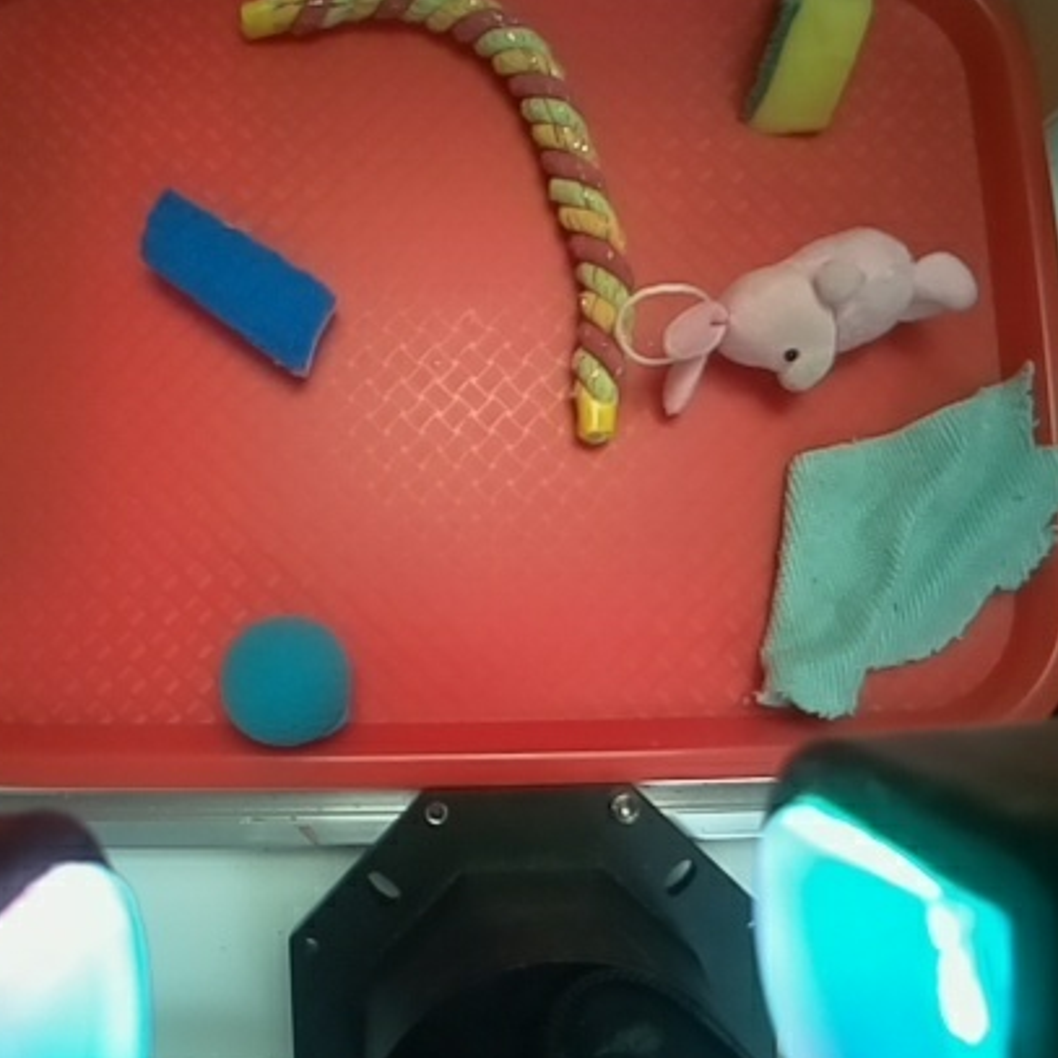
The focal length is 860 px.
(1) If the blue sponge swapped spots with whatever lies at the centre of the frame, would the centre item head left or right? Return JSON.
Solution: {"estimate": "left"}
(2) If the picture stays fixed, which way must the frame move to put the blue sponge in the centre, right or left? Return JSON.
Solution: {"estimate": "left"}
